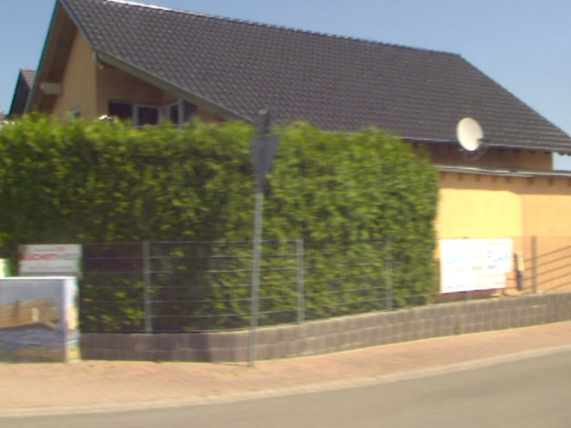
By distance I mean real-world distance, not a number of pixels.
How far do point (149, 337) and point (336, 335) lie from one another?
3076 millimetres

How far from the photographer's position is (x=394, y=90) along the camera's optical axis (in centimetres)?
2451

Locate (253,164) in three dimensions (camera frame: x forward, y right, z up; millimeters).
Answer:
(11459, -465, 676)

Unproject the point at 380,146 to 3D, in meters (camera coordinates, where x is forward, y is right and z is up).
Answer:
(13.77, 1.64, 1.11)

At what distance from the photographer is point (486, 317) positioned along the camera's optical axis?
1597cm

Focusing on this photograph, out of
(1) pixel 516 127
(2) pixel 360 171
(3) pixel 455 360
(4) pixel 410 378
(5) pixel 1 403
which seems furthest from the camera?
(1) pixel 516 127

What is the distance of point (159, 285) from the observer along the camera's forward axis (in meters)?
11.2

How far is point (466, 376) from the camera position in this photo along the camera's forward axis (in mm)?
10504

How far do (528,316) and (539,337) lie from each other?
150 centimetres

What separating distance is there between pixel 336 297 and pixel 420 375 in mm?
2415

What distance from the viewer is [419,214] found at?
14439mm

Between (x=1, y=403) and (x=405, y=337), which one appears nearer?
(x=1, y=403)

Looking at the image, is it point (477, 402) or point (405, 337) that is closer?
point (477, 402)

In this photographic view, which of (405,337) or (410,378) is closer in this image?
(410,378)

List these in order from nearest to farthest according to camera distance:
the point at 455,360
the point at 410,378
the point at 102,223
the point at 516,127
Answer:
the point at 410,378 < the point at 102,223 < the point at 455,360 < the point at 516,127

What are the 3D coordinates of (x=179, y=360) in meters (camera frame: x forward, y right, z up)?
(10.95, -1.47, -1.96)

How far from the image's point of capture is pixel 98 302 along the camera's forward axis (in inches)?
447

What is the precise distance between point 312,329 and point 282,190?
2108mm

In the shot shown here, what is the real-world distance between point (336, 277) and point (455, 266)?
11.8ft

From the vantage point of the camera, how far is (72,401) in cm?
849

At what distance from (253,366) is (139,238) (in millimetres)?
2398

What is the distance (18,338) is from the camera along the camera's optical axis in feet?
36.9

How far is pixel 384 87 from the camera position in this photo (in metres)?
24.4
